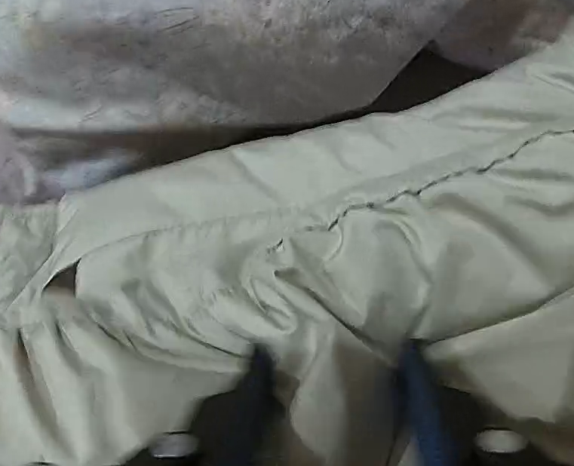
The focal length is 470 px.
Q1. Does pixel (511, 449) lie farther from the camera than pixel (258, 185)?
A: Yes
B: No
A1. B

Q2. Determine whether pixel (317, 286) or pixel (318, 7) is closer to the camera.
A: pixel (318, 7)
B: pixel (317, 286)
A2. B

Q3. How far does the camera sit from pixel (356, 224)?
A: 63 centimetres
B: 22 centimetres
C: 37 centimetres
D: 13 centimetres
A3. D

Q4. please estimate depth for pixel (180, 362)
A: 6 centimetres
B: 14 centimetres
A4. B

